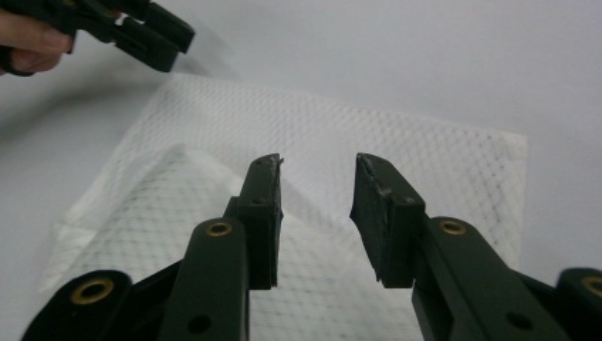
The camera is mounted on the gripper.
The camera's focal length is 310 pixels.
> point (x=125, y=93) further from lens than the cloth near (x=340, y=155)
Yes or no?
Yes
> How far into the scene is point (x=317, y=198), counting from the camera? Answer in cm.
Approximately 20 cm
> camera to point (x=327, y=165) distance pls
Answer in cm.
Approximately 21 cm
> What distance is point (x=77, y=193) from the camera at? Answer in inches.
Approximately 10 in
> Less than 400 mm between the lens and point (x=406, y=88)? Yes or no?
Yes
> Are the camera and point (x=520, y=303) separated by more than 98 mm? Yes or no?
No
